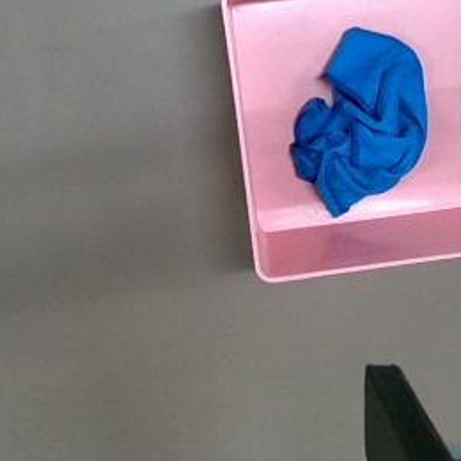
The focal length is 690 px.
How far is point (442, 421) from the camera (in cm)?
68.2
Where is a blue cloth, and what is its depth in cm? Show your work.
Pixel: (355, 146)
Edge pixels: (323, 200), (409, 47)
Apparent span = sqrt((409 - 323)^2 + (200 - 47)^2) = 176 px
Physical span: about 15.8 cm
Distance from the camera = focal length * physical span / apparent span = 690 * 15.8 / 176 = 61.9 cm
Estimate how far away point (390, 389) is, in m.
0.135
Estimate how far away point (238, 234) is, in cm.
65.1
